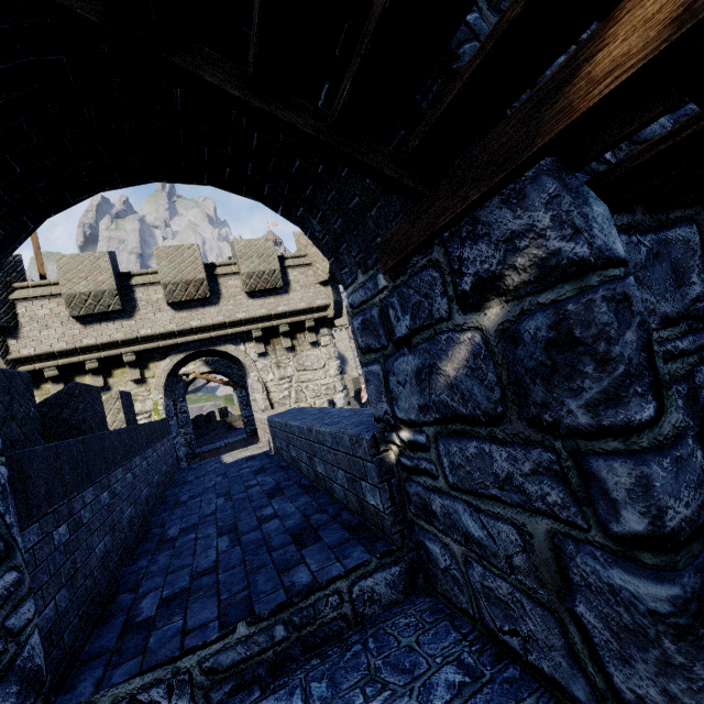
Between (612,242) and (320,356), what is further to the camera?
(320,356)

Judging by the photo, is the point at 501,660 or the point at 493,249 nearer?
the point at 493,249

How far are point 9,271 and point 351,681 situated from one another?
1337 centimetres

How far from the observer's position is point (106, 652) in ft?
9.05

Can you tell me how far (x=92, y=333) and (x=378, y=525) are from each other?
436 inches

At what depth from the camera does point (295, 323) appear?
44.1 feet

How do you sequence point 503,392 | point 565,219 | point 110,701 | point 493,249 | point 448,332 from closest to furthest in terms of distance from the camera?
1. point 565,219
2. point 493,249
3. point 503,392
4. point 448,332
5. point 110,701

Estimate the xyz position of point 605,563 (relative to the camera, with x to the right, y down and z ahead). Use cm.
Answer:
(111, 93, 155)

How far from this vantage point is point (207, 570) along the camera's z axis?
3756 millimetres

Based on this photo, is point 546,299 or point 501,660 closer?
point 546,299

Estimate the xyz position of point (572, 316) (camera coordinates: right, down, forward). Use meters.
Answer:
(0.92, -0.15, 1.47)

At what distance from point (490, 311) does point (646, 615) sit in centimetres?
144

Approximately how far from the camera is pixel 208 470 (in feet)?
32.1

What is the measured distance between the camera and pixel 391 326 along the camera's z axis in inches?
110

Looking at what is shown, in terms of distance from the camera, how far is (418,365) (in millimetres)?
2562

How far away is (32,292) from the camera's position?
1026 cm

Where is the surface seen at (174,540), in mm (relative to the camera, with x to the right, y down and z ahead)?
(-2484, 2638, 4922)

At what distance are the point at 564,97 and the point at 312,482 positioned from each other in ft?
18.9

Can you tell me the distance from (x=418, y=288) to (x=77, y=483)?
389cm

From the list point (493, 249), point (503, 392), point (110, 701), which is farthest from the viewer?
point (110, 701)

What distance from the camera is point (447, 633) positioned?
268 centimetres

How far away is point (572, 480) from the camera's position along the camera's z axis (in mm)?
1608

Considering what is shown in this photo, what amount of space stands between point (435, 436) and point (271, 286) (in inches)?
434
